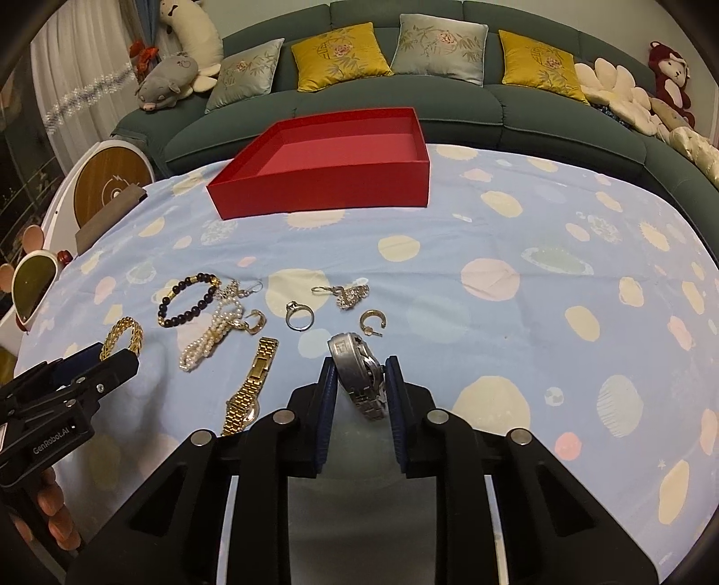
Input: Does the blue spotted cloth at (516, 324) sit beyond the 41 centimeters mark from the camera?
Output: no
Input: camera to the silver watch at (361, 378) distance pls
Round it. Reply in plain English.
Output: Roughly 11 centimeters from the viewpoint.
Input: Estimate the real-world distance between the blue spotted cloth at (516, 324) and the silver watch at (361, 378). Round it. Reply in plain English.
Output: They're about 12 centimeters apart.
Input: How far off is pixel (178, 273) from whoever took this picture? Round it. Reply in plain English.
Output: Maybe 25 centimeters.
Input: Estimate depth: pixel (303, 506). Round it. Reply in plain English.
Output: Roughly 11 centimeters.
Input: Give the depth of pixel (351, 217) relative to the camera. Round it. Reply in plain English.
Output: 26 centimeters.
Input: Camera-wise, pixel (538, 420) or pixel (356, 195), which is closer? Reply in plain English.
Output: Pretty sure it's pixel (538, 420).
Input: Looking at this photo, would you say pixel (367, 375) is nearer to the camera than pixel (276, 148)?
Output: yes
